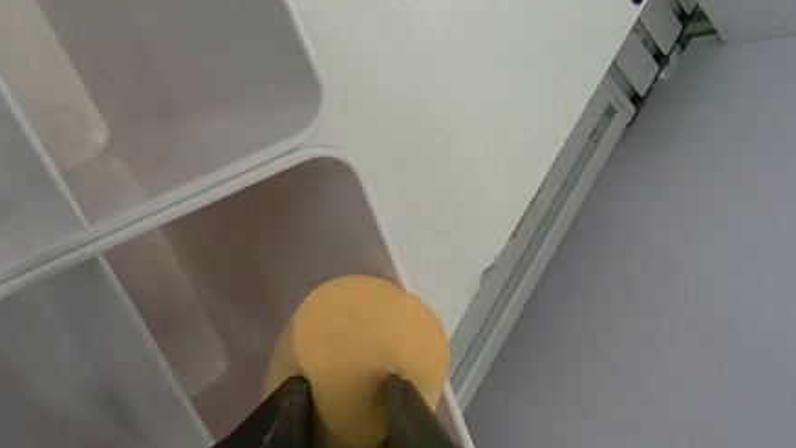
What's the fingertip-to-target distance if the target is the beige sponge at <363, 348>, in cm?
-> 1.2 cm
